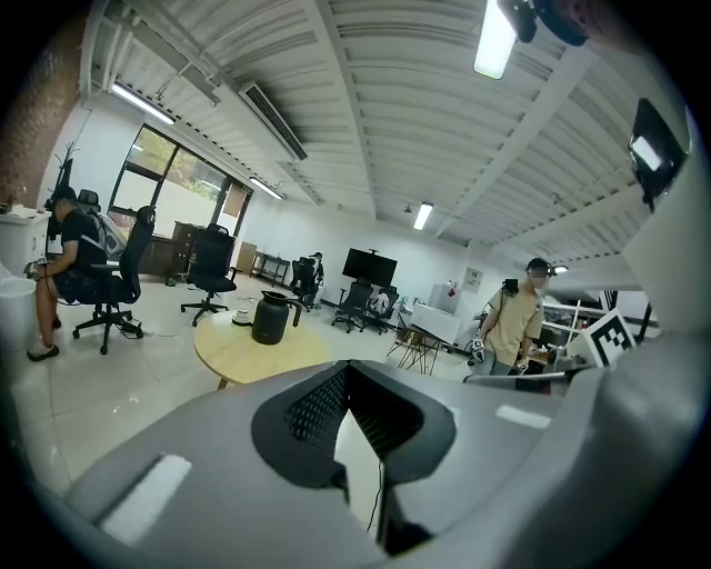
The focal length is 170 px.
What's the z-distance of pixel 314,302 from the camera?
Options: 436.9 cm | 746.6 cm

436.9 cm

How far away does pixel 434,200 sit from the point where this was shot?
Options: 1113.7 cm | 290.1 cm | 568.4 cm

290.1 cm

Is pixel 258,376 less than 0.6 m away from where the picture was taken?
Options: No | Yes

Yes

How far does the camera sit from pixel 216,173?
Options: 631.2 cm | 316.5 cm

316.5 cm

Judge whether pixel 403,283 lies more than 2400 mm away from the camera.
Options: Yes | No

Yes

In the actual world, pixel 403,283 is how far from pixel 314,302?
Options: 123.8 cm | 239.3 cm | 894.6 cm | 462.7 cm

239.3 cm

